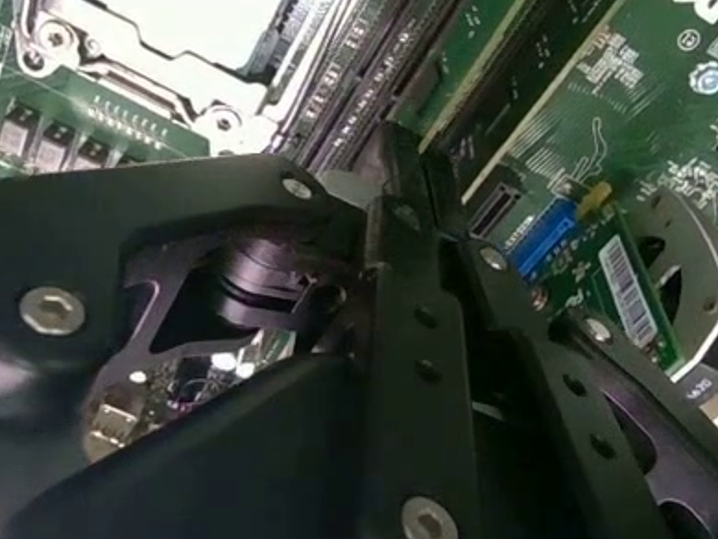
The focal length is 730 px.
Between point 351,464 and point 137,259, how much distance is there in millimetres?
36

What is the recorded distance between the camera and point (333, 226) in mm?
119

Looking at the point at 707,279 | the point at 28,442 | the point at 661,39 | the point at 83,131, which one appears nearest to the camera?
the point at 28,442

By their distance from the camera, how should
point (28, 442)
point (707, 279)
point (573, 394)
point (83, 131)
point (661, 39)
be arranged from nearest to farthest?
point (28, 442)
point (573, 394)
point (707, 279)
point (661, 39)
point (83, 131)

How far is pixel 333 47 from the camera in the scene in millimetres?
174

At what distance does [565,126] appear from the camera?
0.607 feet

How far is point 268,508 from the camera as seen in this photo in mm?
68

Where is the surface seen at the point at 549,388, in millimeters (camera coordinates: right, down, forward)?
(24, 15, 93)

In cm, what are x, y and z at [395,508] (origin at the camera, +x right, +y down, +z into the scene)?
(0.3, 2.1, 6.6)

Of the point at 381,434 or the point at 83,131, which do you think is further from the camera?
the point at 83,131

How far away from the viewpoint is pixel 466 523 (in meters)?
0.067

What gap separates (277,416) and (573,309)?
65mm

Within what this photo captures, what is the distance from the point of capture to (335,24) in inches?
6.70

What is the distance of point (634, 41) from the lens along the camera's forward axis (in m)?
0.170

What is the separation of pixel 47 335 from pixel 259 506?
25mm

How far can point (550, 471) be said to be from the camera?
0.084 m

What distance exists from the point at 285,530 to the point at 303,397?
0.018 metres

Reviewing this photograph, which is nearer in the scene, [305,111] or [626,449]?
[626,449]

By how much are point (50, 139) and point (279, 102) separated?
64mm

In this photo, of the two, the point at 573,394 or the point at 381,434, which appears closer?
the point at 381,434

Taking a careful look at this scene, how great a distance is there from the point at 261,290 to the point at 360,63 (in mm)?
87

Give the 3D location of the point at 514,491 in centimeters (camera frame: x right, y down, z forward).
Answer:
(1.7, 2.4, 8.3)

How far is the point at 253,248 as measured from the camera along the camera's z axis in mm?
108
